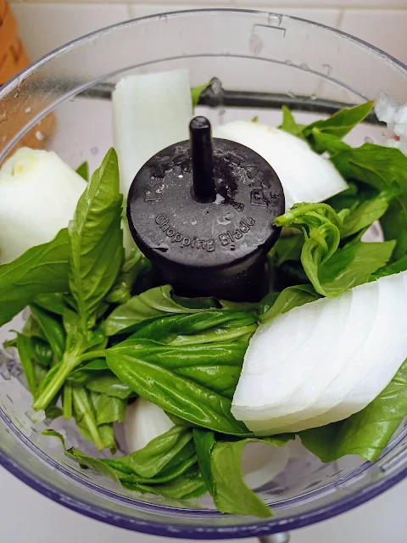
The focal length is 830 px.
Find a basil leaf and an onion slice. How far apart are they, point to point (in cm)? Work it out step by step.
Basil leaf: pixel (97, 240), depth ~ 24.9 cm
Onion slice: pixel (287, 161), depth ~ 26.8 cm
Offset in the image plane ~ 6.5 cm
Depth offset = 26.8 - 24.9 = 1.9 cm
Distance = sqrt(offset in the image plane**2 + depth offset**2) = sqrt(6.5**2 + 1.9**2) = 6.8 cm
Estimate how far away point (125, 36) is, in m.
0.303
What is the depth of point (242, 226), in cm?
23.4
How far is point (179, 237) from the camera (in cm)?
23.3
